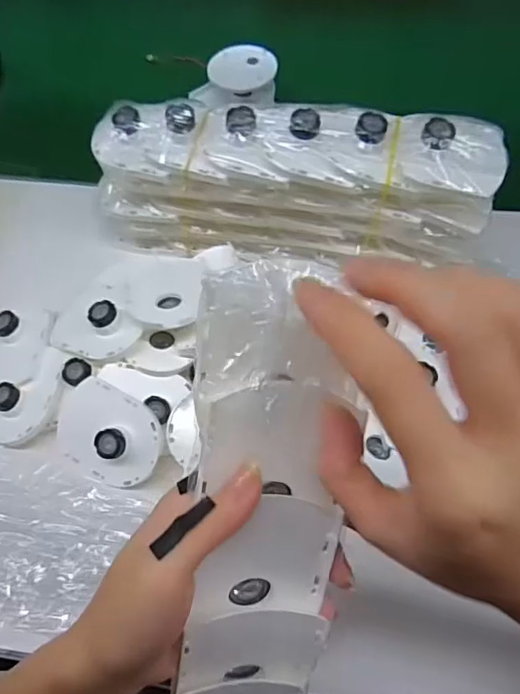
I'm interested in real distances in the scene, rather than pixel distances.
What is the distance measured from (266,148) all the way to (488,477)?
28.1 centimetres

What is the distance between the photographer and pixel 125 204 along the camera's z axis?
41.6cm

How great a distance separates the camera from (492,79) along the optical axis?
0.769 metres

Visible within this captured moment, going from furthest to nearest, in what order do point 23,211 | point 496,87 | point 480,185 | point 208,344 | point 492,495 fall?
point 496,87
point 23,211
point 480,185
point 208,344
point 492,495

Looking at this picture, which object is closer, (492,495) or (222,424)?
(492,495)

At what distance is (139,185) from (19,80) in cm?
210.3

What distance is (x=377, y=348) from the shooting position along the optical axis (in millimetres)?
140

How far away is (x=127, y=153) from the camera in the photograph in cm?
38.1

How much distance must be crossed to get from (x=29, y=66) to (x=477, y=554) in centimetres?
242.7

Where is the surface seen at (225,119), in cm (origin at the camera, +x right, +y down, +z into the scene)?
(-2.3, -14.2, 36.7)

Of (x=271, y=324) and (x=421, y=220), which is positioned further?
(x=421, y=220)

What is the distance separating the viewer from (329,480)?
175mm

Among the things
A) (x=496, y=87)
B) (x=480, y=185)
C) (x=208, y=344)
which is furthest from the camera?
(x=496, y=87)

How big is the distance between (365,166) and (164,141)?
0.131m

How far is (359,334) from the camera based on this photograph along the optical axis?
143mm

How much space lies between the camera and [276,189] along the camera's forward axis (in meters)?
0.372

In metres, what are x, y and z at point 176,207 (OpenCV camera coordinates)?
(-0.061, -0.097, 0.400)

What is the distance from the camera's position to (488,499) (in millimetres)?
131

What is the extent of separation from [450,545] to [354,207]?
0.889ft

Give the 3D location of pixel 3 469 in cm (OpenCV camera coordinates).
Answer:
(-17.7, 8.6, 34.5)

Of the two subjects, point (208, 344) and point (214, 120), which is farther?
point (214, 120)

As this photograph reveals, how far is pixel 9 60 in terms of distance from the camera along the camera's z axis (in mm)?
2076
